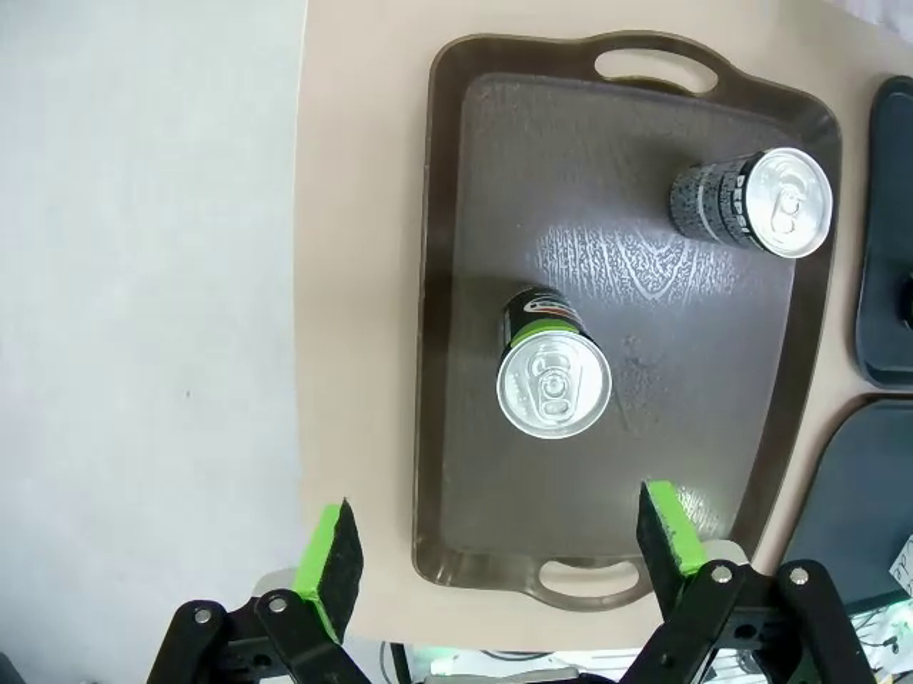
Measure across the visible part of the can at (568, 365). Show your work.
Physical size ≈ 5.1 cm
Edge pixels: (500, 358), (608, 369)
Size in the image = √((608 − 500)² + (369 − 358)²) = 109 px
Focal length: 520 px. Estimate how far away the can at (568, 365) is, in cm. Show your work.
Distance = focal length × physical size / size in the image = 520 × 5.1 / 109 = 24.3 cm
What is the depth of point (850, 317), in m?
0.34
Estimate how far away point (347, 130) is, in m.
0.31
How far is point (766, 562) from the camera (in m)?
0.42
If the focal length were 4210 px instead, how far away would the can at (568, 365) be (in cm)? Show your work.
Distance = focal length × physical size / size in the image = 4210 × 5.1 / 109 = 197.0 cm
